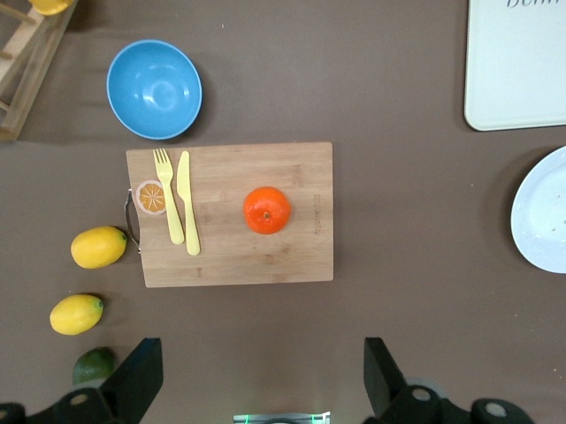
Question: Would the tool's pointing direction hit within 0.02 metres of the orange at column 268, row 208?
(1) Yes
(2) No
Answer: 2

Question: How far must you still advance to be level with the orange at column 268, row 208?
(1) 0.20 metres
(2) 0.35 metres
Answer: 2

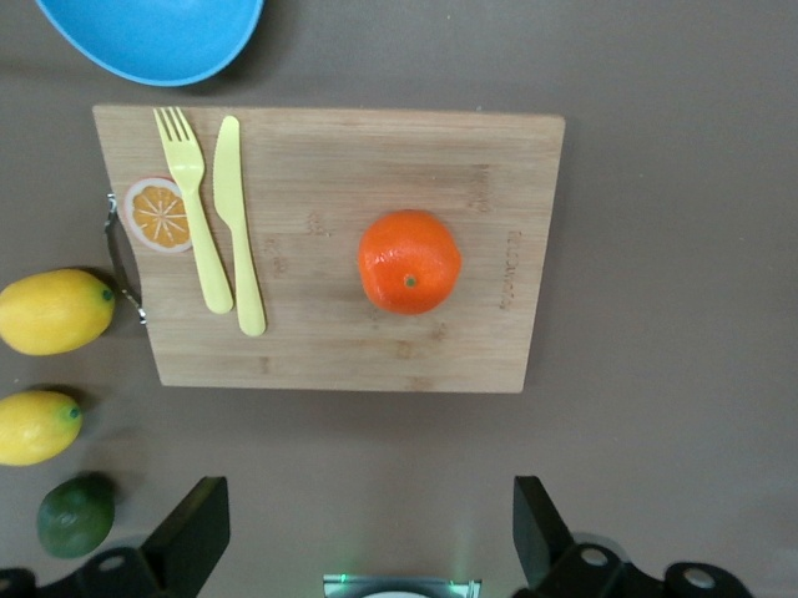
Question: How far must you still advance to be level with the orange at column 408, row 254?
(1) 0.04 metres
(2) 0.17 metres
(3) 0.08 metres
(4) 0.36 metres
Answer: 2

